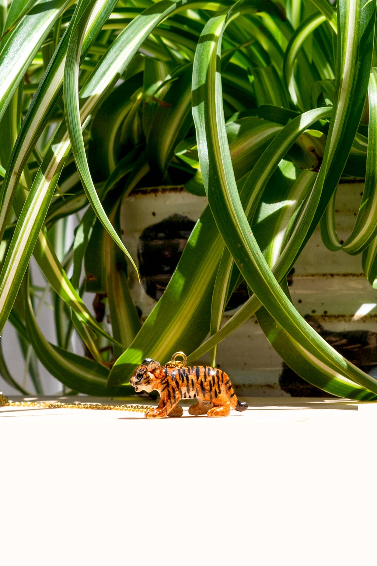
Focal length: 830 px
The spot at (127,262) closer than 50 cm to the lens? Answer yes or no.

yes

